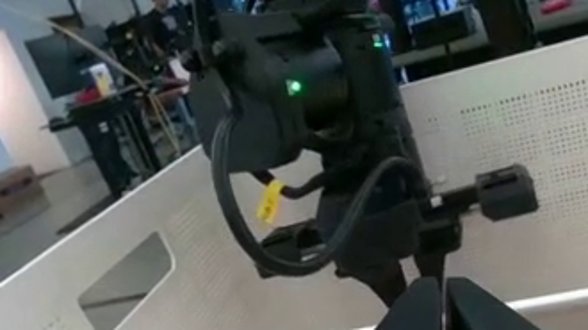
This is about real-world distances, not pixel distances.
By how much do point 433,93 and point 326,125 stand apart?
10.9 centimetres

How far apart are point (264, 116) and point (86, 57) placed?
3.851 metres

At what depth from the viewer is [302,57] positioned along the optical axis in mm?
301

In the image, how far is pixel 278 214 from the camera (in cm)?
40.5

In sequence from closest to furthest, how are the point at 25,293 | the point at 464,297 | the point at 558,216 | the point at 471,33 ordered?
the point at 464,297 → the point at 25,293 → the point at 558,216 → the point at 471,33

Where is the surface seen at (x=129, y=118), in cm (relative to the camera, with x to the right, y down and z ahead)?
(-102.4, -28.9, 387.9)

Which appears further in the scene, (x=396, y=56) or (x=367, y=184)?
(x=396, y=56)

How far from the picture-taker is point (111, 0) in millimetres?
5182

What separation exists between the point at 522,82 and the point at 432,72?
28.38 inches

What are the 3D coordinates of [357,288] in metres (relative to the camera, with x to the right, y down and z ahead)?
(0.049, 0.094, 0.435)

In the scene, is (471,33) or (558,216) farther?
(471,33)

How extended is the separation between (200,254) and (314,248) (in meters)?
0.083

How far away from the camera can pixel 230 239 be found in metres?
0.423

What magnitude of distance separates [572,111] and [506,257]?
4.40 inches

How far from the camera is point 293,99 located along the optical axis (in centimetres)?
29.3

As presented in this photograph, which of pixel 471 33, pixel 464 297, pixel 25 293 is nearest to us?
pixel 464 297

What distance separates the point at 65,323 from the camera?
28.9 cm

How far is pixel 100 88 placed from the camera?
12.487 ft

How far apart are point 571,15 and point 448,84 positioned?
0.697 metres

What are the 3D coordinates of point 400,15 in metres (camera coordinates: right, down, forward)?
(0.211, -0.295, 1.137)

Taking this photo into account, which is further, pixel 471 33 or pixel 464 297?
pixel 471 33

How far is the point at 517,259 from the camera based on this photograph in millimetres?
391

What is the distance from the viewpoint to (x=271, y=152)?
29.4 centimetres
